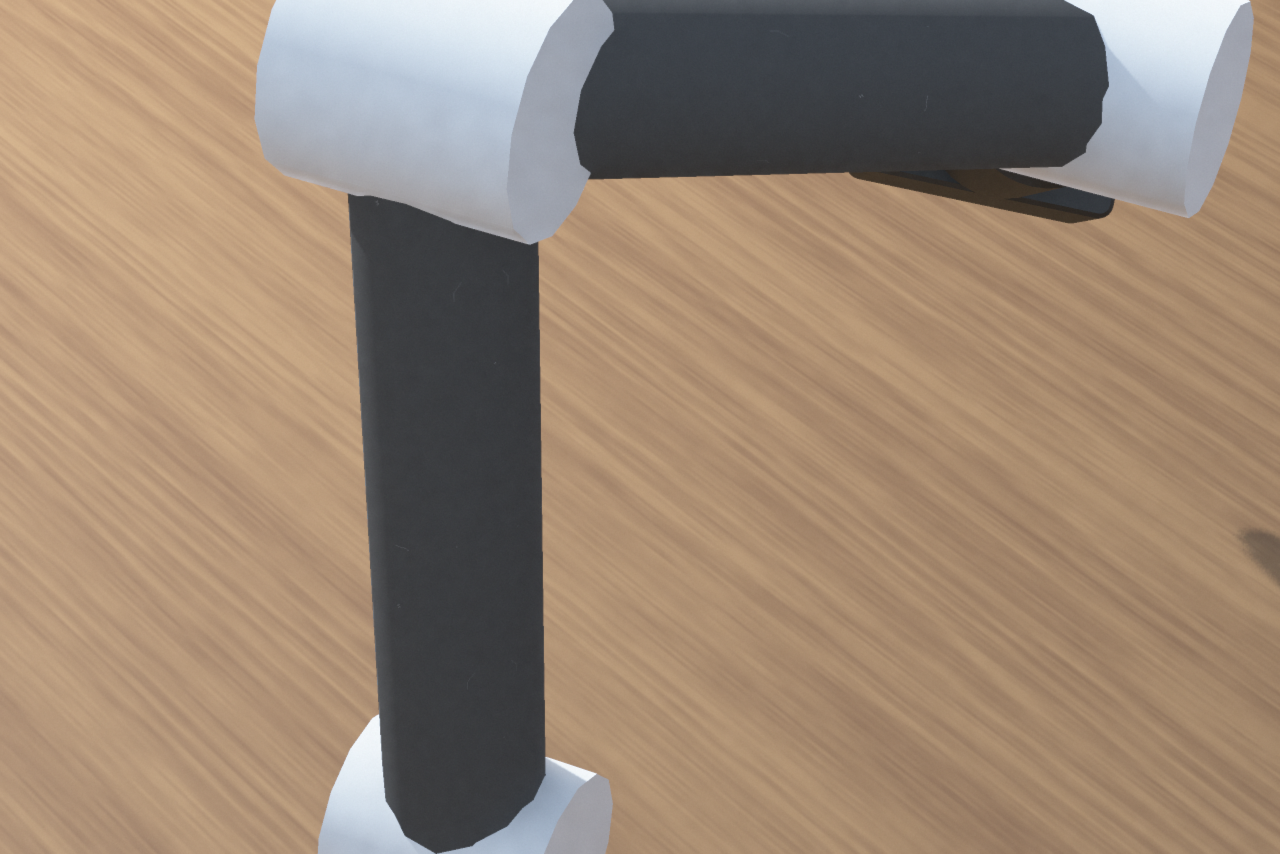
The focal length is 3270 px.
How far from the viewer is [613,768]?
1182 millimetres

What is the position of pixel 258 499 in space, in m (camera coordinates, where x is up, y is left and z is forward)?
(-0.029, 0.151, 1.292)

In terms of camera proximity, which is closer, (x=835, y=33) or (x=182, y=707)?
(x=835, y=33)

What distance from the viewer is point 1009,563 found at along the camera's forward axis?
1.269m

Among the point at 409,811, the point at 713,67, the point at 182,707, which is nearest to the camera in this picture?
the point at 713,67

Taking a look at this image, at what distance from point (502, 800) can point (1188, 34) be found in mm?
298

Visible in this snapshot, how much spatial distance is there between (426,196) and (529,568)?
0.146 m

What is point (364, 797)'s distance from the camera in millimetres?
985

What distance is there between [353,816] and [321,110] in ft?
0.873

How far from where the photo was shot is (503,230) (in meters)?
0.811

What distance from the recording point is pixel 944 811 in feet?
3.830

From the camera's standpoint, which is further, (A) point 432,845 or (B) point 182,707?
(B) point 182,707

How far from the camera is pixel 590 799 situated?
0.996 meters

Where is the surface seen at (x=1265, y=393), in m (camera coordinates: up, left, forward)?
(0.014, -0.258, 1.350)

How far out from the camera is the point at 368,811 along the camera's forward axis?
0.984 m

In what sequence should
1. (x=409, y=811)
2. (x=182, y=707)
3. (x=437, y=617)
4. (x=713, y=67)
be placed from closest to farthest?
1. (x=713, y=67)
2. (x=437, y=617)
3. (x=409, y=811)
4. (x=182, y=707)

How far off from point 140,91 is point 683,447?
0.352 m

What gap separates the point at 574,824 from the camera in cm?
98.8

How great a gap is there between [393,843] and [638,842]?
0.189 m

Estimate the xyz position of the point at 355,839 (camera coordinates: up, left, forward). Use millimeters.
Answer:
(-124, 86, 985)

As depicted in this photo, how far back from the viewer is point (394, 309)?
2.775 ft

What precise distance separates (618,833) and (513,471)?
30.1 cm

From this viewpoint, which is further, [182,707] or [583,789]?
[182,707]
